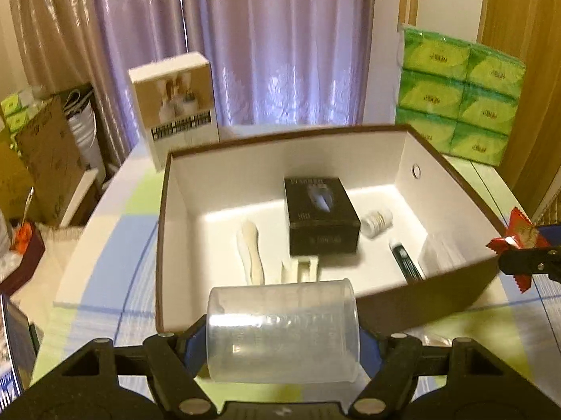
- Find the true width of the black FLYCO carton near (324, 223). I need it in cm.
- 8.0 centimeters wide.
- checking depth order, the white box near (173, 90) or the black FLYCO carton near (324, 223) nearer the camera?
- Looks like the black FLYCO carton.
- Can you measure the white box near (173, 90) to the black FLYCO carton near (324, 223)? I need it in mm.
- About 336 millimeters apart.
